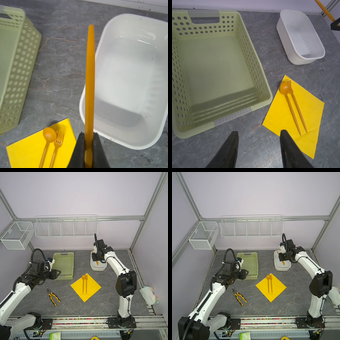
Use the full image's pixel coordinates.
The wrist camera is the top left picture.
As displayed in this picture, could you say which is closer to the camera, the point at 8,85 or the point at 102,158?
the point at 102,158

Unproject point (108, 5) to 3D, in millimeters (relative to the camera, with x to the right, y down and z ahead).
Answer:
(72, -216, 285)

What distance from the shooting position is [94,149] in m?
0.071

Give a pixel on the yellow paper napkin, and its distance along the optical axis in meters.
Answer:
(30,149), 0.288 meters

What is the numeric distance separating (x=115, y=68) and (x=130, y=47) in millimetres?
67

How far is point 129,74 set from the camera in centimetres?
25.6

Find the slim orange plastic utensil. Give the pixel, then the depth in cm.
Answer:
(89,74), 8.6 cm

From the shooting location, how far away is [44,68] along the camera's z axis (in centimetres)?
30.3

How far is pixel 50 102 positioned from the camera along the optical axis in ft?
0.954

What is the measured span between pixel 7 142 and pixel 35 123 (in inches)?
4.12

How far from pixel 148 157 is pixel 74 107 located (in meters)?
0.214

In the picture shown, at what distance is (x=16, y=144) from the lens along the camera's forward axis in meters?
0.298

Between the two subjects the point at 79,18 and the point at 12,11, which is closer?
the point at 12,11

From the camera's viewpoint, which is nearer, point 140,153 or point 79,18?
point 140,153

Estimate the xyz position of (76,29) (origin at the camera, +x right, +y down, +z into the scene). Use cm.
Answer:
(-2.2, -15.2, 29.6)

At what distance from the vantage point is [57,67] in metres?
0.296

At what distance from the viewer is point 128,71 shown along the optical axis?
0.843 ft

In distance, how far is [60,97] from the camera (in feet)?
0.942

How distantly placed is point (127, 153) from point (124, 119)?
0.076 metres
